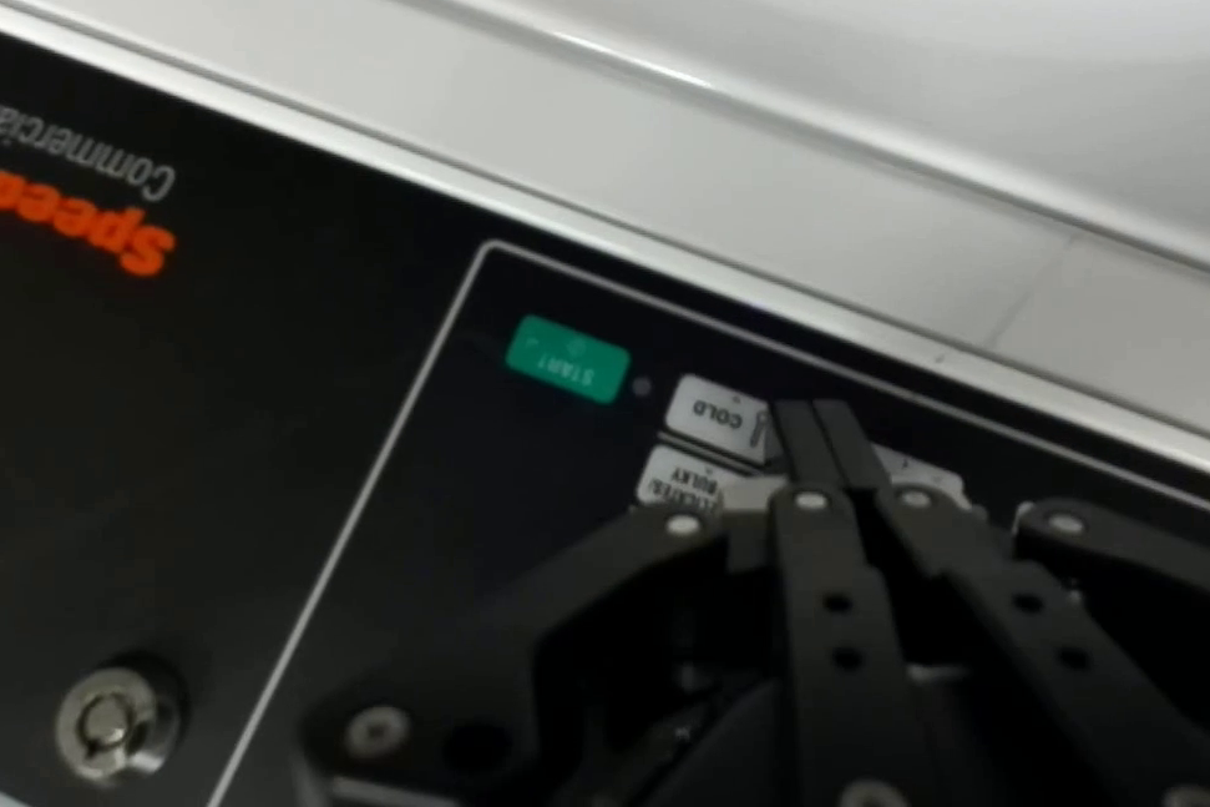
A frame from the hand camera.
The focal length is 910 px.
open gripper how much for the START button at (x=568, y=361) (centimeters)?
My estimate is 1.3cm.
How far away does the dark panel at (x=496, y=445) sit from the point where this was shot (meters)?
Roughly 0.179m.
